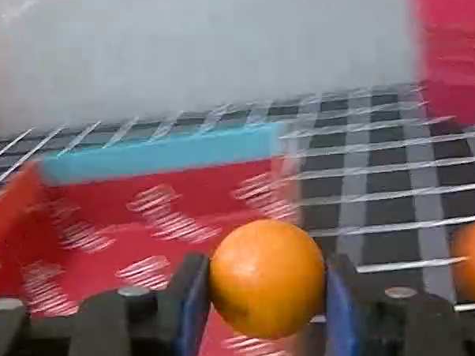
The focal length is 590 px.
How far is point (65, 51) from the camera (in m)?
0.619
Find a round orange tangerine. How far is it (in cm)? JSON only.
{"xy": [267, 278], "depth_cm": 13.4}
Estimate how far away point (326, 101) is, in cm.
54.4
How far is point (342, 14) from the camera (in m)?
0.559
